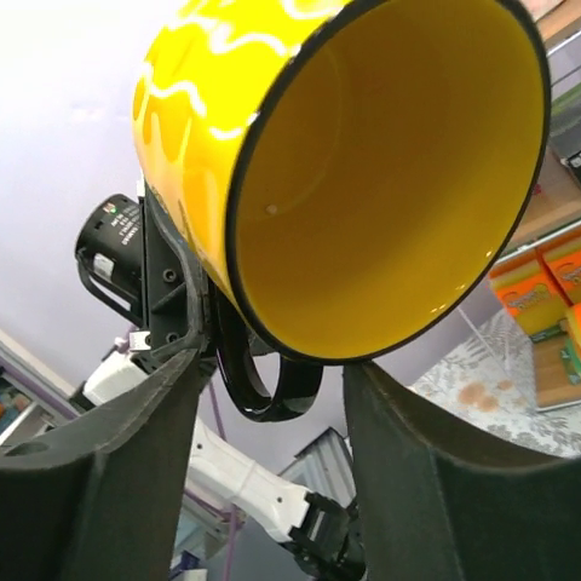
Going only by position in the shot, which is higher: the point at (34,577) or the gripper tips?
The gripper tips.

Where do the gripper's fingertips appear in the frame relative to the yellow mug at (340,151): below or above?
Below.

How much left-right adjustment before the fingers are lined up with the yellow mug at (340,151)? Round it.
Right: 2 cm.

